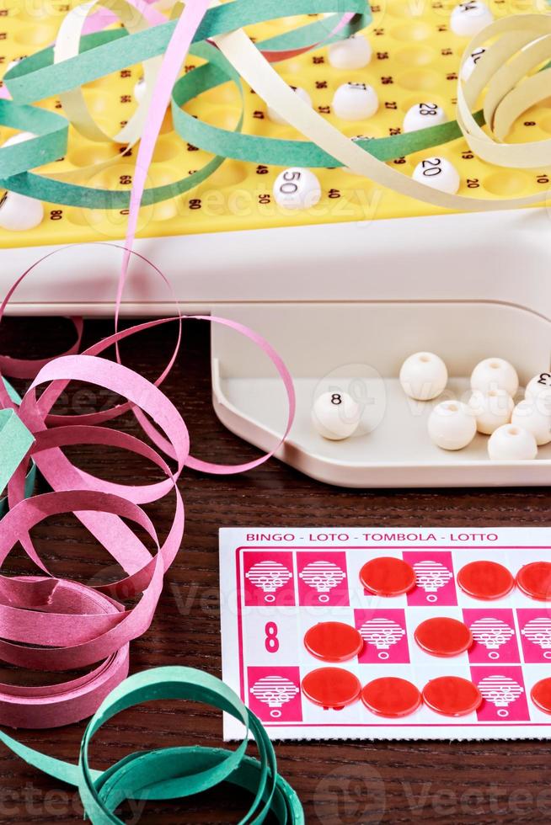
The camera sees the white bingo ball @ (335, 415) at a depth of 47 centimeters.
The camera sees the red plastic marker @ (452, 696) at a depth of 41 centimeters.
